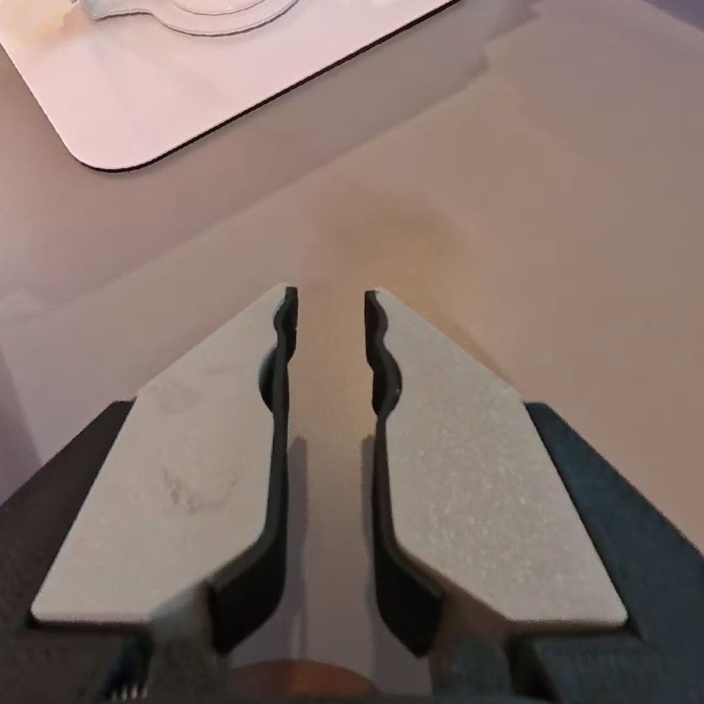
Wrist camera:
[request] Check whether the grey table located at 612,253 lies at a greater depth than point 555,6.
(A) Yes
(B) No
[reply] (B)
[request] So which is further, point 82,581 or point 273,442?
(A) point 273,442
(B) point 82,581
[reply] (A)
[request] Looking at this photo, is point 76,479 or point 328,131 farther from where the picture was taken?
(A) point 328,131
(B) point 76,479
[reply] (A)
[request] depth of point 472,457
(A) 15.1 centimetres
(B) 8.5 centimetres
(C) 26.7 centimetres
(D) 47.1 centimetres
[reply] (B)
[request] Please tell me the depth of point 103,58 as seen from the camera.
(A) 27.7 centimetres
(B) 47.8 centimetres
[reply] (A)
